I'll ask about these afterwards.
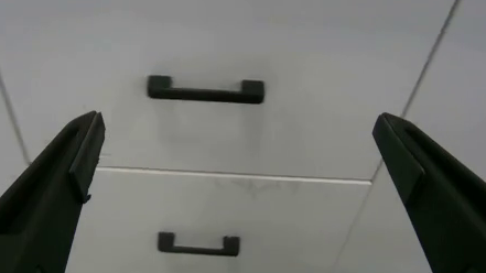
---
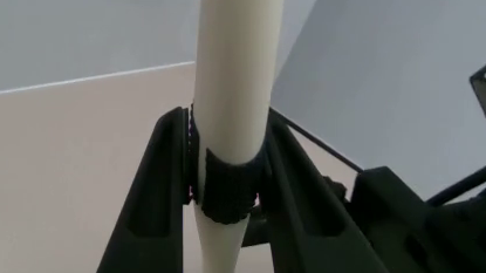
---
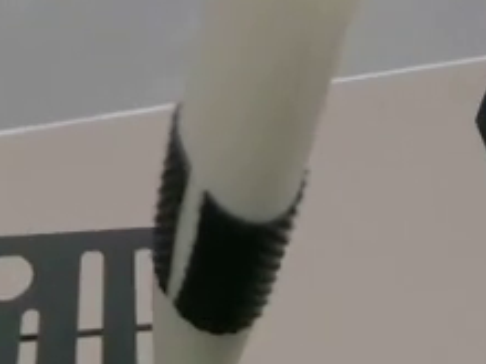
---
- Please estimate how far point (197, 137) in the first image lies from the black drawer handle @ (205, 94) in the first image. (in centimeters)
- 6.3 cm.
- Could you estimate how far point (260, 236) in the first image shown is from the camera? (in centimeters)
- 43.4 cm.
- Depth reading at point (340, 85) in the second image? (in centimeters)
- 98.0 cm.
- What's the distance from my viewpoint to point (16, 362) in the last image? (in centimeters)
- 19.3 cm.
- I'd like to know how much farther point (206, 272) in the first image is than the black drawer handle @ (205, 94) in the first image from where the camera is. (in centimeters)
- 17.9 cm.
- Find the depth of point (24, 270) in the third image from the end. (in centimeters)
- 7.1 cm.
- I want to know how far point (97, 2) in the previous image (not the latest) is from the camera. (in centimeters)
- 58.0 cm.
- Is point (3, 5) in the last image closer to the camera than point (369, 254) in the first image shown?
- No.
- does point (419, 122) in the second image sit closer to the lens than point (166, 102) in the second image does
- No.
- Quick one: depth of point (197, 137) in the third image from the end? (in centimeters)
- 34.5 cm.
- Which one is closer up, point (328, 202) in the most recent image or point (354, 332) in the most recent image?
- Point (354, 332) in the most recent image.
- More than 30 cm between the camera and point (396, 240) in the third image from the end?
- Yes.
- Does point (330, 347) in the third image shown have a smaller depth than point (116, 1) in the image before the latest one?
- Yes.
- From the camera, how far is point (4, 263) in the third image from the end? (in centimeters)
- 6.7 cm.
